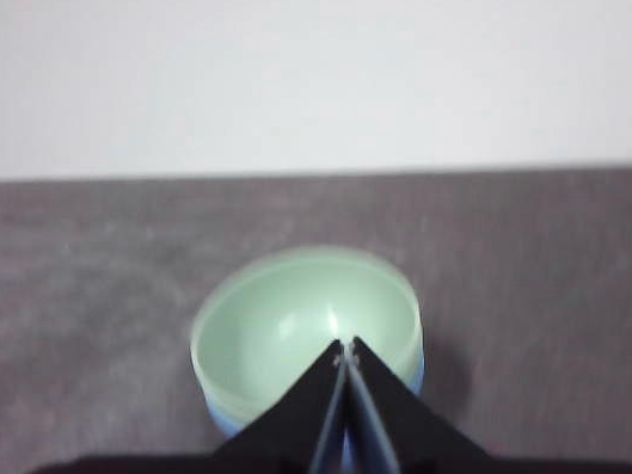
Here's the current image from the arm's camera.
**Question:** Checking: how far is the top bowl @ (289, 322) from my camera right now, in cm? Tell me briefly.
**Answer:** The distance from the camera to the top bowl @ (289, 322) is 38.7 cm.

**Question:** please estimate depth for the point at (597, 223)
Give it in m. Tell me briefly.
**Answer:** In camera coordinates, the point at (597, 223) has a depth of 0.550 m.

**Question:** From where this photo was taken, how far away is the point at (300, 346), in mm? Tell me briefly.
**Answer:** The point at (300, 346) is at a depth of 389 mm.

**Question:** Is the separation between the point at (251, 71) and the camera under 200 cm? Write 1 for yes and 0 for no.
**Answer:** 1

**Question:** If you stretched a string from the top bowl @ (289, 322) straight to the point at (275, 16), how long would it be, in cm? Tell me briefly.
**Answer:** The 3D distance between the top bowl @ (289, 322) and the point at (275, 16) comes to 47.8 cm.

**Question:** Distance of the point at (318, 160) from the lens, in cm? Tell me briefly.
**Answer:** The camera sees the point at (318, 160) at a depth of 80.2 cm.

